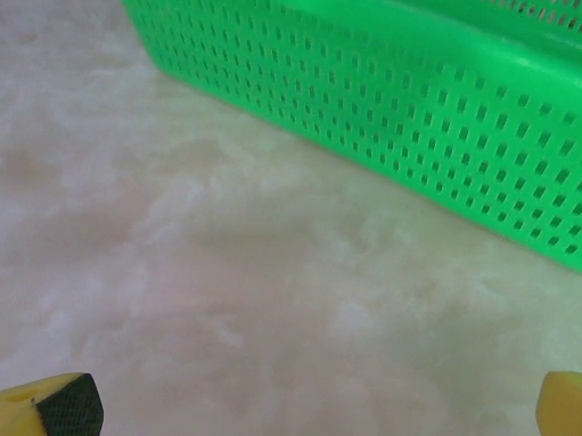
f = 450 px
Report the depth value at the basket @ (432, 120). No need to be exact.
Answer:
About 0.16 meters
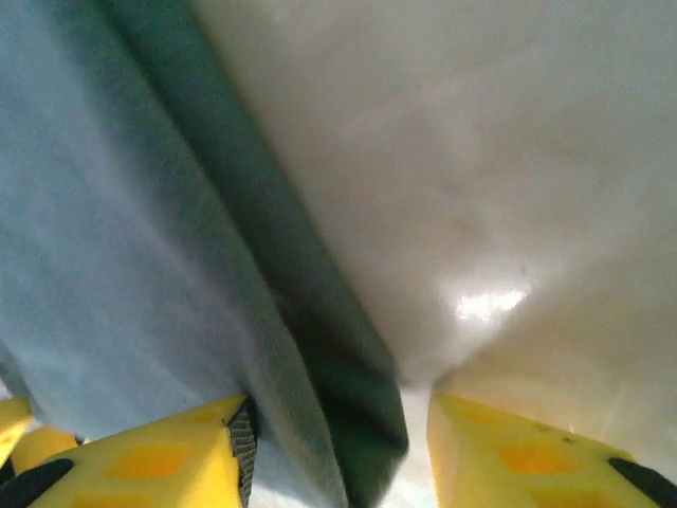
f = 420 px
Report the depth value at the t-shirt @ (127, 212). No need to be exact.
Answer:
About 0.08 meters
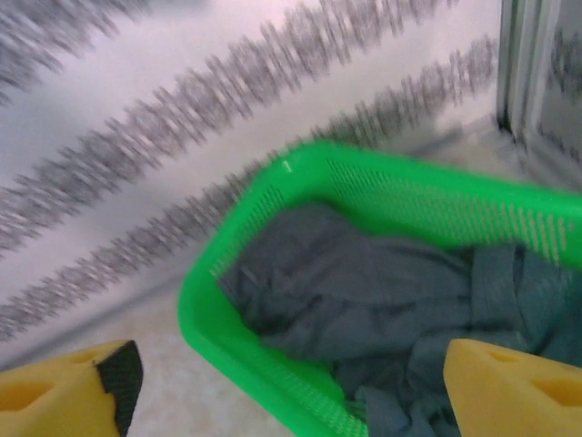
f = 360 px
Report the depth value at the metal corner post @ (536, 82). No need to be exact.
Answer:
About 0.42 meters
